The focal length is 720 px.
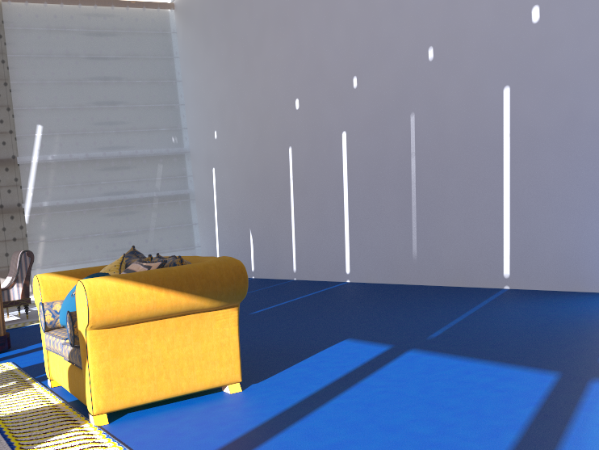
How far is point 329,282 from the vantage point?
35.1ft

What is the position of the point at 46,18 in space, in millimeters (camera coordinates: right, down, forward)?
(-4857, -3949, 13519)

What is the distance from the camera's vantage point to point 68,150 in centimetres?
1363

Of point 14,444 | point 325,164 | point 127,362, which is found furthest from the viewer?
point 325,164

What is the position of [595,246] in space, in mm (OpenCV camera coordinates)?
(2795, 205, 6868)

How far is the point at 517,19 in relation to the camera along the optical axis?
734 cm

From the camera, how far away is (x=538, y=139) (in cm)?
729

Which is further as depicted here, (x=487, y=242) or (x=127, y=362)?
(x=487, y=242)

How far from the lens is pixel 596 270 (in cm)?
689

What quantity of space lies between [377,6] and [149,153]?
6.77m

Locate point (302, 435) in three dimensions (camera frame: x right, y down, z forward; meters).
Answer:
(0.01, 1.01, 3.46)

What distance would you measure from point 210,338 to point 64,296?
1502 millimetres

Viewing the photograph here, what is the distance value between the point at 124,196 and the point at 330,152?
5417mm

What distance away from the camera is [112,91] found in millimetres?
14128

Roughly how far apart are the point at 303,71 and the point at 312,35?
1.94ft

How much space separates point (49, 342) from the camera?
493cm

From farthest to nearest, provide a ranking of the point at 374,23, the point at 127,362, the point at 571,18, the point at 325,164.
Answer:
the point at 325,164 > the point at 374,23 > the point at 571,18 > the point at 127,362

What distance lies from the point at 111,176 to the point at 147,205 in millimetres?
933

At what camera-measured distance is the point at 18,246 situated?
13.2 m

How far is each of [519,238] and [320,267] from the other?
13.0 feet

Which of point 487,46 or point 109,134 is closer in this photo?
point 487,46

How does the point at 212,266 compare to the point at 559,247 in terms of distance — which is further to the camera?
the point at 559,247

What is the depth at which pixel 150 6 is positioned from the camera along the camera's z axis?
14.6 metres
